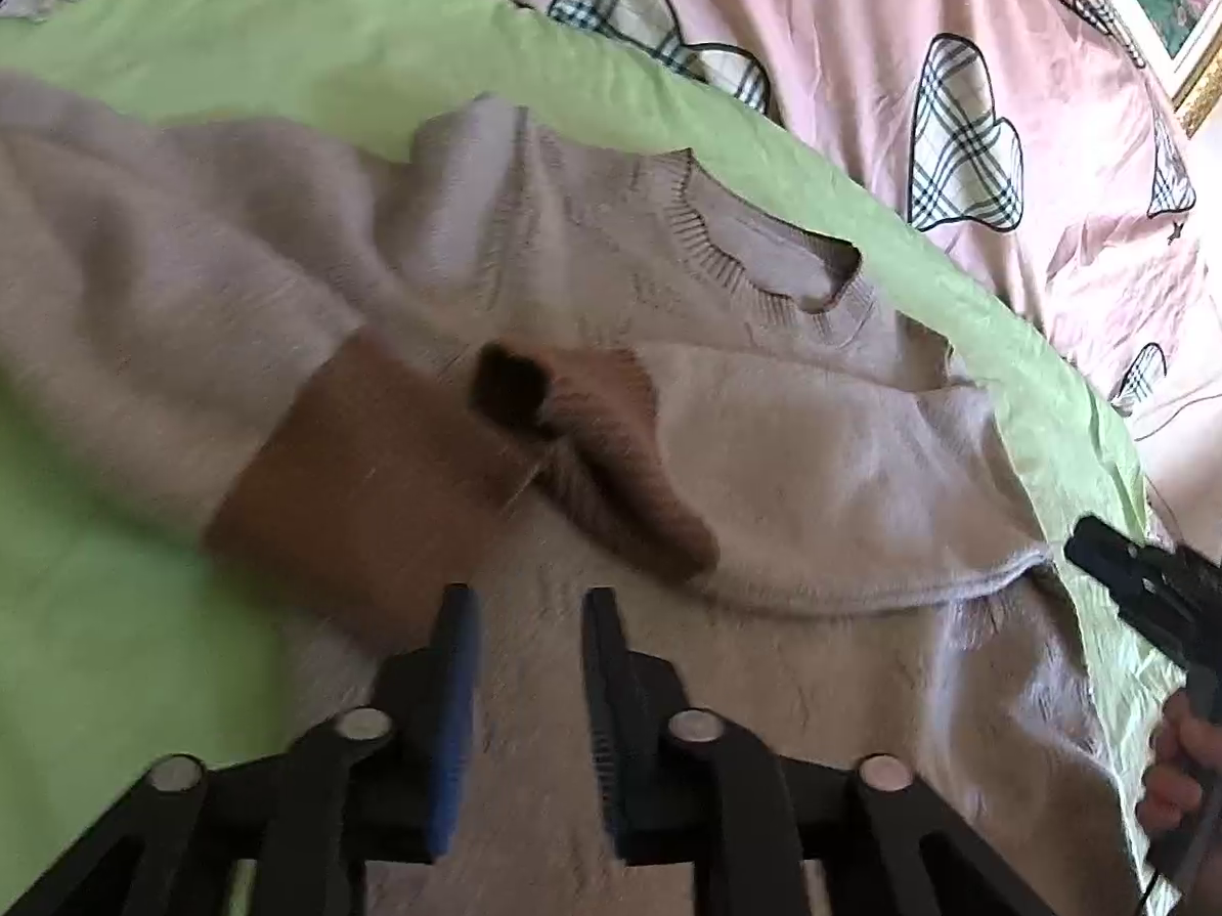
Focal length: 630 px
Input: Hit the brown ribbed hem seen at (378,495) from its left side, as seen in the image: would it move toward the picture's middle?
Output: Yes.
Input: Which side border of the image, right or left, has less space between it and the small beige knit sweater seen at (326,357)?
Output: Left.
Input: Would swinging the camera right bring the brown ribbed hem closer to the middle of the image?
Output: No.
